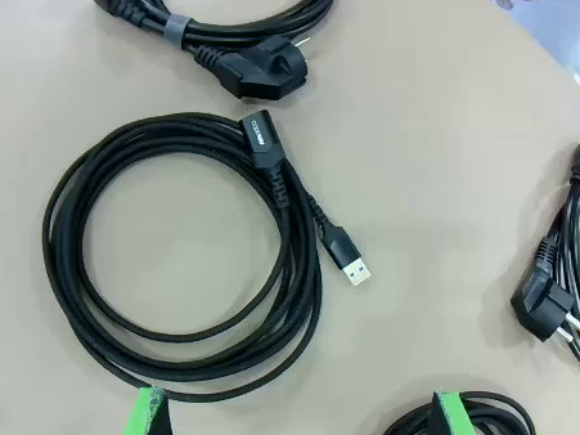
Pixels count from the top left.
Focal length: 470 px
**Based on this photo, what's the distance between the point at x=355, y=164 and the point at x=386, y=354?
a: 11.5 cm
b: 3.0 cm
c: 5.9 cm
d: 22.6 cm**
a: 11.5 cm

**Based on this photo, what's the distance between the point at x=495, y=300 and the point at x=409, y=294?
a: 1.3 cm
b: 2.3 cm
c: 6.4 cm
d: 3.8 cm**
c: 6.4 cm

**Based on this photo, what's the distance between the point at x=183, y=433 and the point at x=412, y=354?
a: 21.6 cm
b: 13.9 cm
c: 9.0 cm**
b: 13.9 cm

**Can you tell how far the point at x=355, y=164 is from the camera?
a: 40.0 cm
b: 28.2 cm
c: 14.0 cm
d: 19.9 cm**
b: 28.2 cm

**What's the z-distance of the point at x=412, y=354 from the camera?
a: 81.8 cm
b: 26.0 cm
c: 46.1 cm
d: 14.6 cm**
b: 26.0 cm

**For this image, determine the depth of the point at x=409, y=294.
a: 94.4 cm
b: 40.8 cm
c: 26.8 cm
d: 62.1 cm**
c: 26.8 cm

